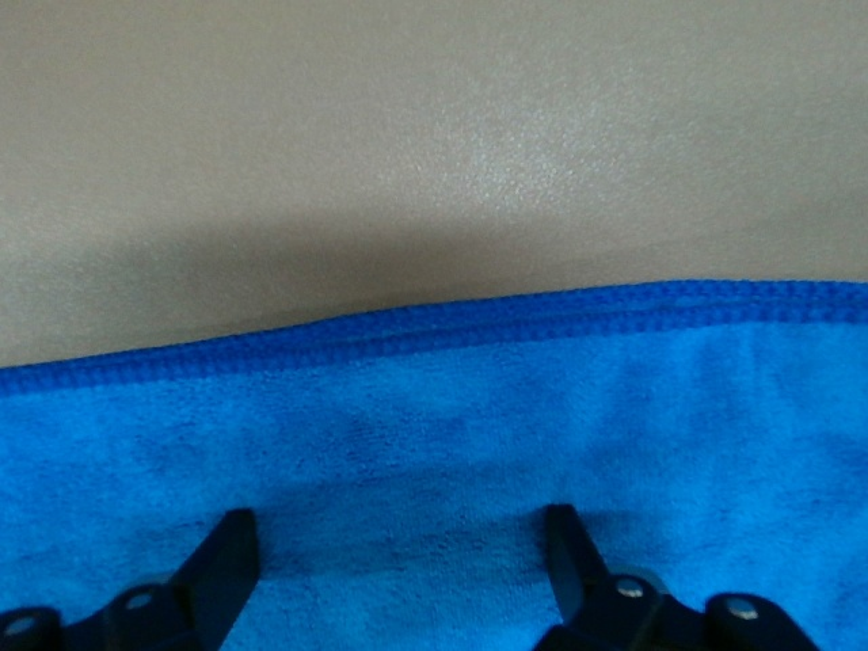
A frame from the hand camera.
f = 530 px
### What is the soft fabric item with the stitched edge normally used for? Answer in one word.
Cleaning

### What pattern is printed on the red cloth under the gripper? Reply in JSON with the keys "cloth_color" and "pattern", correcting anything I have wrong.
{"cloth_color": "blue, not red", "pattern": "none"}

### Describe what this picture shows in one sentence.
Two black gripper fingers are above a blue cloth with a stitched edge, which lies on a plain beige-gray surface.

### What move in the plane normal to the approach direction makes the tool tip face the towel near (446, 406) head-on, in cm? Roughly is fine. Use signs: + is right and up.
(1, 4)

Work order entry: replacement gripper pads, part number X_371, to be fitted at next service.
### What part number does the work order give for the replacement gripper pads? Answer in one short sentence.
The part number is X_371.

